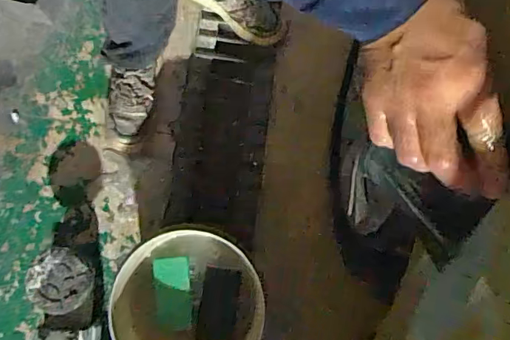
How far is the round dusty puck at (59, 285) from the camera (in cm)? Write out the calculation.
Edges: (79, 258), (37, 307)
Real span ≈ 12.6 cm
Apparent span = √((79 - 37)² + (307 - 258)²) = 65 px
Focal length ≈ 460 px
Depth = focal length · real span / apparent span = 460 · 12.6 / 65 = 89.2 cm
